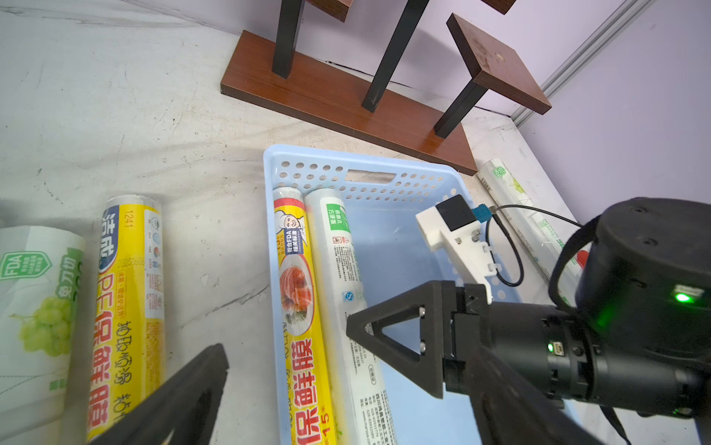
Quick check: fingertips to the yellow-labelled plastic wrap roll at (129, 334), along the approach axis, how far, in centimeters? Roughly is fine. 6 cm
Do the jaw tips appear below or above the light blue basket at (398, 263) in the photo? Below
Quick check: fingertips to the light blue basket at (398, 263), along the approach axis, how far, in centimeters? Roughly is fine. 21 cm
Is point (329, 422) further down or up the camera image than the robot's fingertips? Down
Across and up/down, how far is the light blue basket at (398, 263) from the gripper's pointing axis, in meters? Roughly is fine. 0.06 m right / 0.11 m down
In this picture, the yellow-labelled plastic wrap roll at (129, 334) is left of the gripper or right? Left
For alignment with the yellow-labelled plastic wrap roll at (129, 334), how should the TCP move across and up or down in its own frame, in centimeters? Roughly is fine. 15 cm left / 6 cm down
